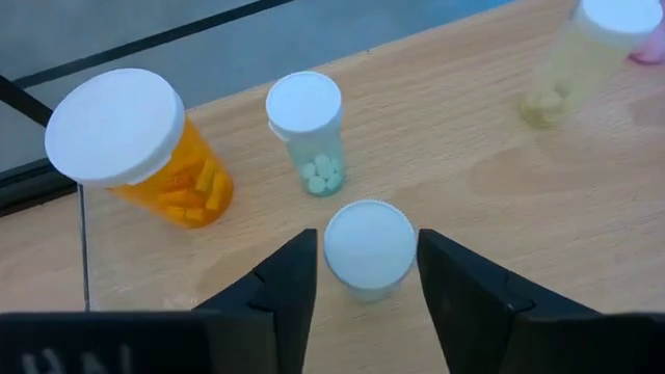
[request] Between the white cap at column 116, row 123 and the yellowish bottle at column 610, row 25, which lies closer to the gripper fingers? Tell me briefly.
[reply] Go with the white cap.
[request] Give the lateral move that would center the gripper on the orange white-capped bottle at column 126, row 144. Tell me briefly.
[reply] 3.1 in to the left, approximately.
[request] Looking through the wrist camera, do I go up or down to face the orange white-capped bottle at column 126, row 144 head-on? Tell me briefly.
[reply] Move up in the image.
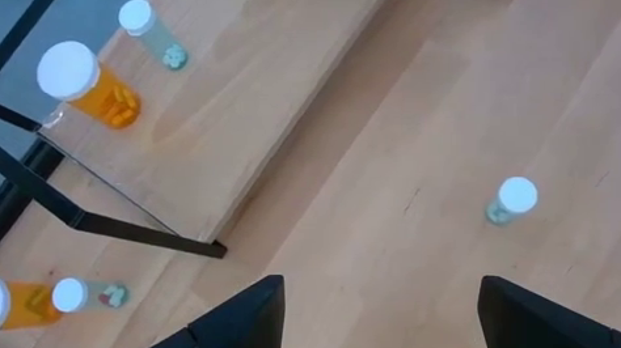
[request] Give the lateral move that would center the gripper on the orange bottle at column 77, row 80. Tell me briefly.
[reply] 8.1 in to the left, approximately.
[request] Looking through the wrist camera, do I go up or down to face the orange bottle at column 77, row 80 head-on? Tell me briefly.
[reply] Move up in the image.
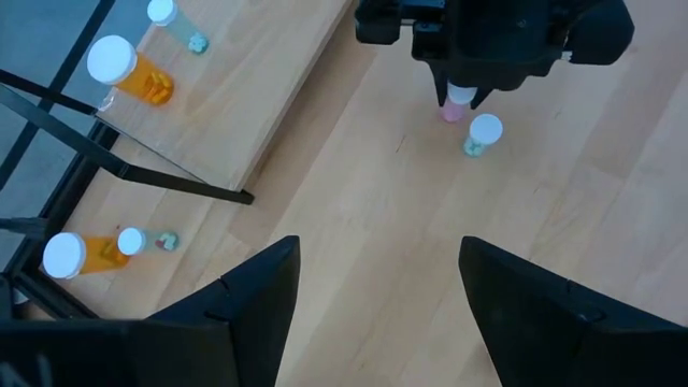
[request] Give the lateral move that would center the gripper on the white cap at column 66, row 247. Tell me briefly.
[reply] 11.5 in to the left, approximately.
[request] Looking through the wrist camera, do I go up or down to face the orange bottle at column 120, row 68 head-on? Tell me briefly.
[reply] Move up in the image.
